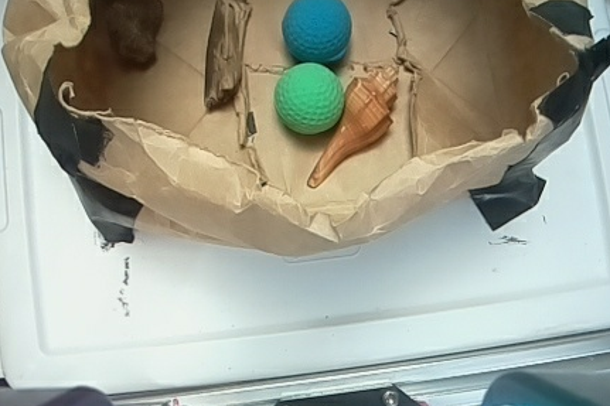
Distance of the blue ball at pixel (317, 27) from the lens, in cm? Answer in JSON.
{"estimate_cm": 25.9}
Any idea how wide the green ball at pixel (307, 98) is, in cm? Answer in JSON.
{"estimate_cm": 4.0}
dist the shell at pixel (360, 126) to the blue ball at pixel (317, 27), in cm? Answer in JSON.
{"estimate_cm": 6.0}
